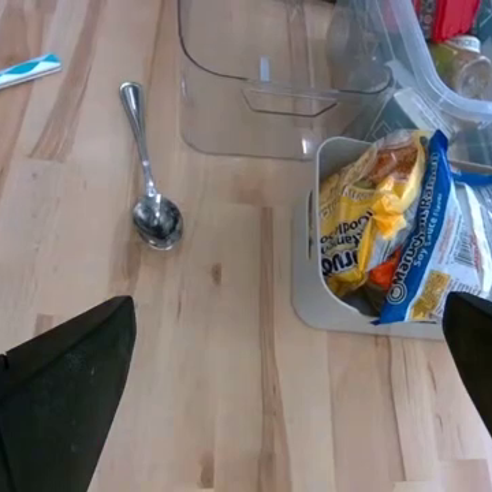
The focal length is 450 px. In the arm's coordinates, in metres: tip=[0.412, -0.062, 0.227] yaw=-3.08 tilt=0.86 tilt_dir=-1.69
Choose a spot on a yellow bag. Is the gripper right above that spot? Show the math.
Yellow bag: at (368, 193)
Where the gripper would land: (204, 421)
Offset right in the picture ~ 0.095 m
Offset up in the picture ~ 0.140 m
Picture right, in the arm's axes = (cos(yaw), sin(yaw)) = (cos(-3.08), sin(-3.08)) = (-0.998, -0.062)
Picture up, in the arm's axes = (-sin(yaw), cos(yaw)) = (0.062, -0.998)
Move = offset right * picture right + offset up * picture up = 0.095 * (-0.998, -0.062) + 0.140 * (0.062, -0.998) = (-0.086, -0.146) m
Goal = tip + move = (0.412, -0.062) + (-0.086, -0.146) = (0.326, -0.208) m
Distance to move = sqrt((-0.086)**2 + (-0.146)**2) = 0.169 m
Lined up (within 0.02 m)? 0.169 >= 0.02, so no
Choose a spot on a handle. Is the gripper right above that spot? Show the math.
Handle: at (44, 66)
Where the gripper would land: (204, 421)
Offset right in the picture ~ -0.163 m
Offset up in the picture ~ 0.286 m
Picture right, in the arm's axes = (cos(yaw), sin(yaw)) = (cos(-3.08), sin(-3.08)) = (-0.998, -0.062)
Picture up, in the arm's axes = (-sin(yaw), cos(yaw)) = (0.062, -0.998)
Move = offset right * picture right + offset up * picture up = -0.163 * (-0.998, -0.062) + 0.286 * (0.062, -0.998) = (0.180, -0.275) m
Goal = tip + move = (0.412, -0.062) + (0.180, -0.275) = (0.592, -0.337) m
Distance to move = sqrt(0.180**2 + (-0.275)**2) = 0.329 m
Lined up (within 0.02 m)? 0.329 >= 0.02, so no
